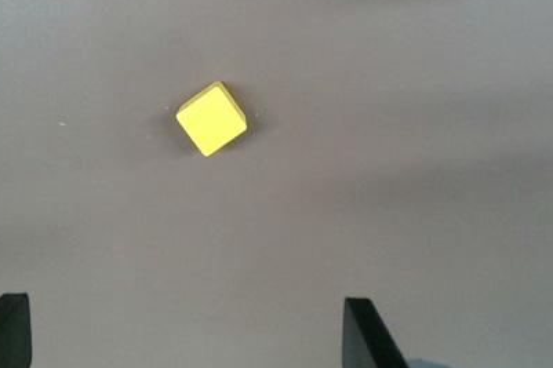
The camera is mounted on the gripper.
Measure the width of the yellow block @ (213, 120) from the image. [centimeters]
5.2
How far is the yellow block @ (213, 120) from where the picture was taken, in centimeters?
49.0
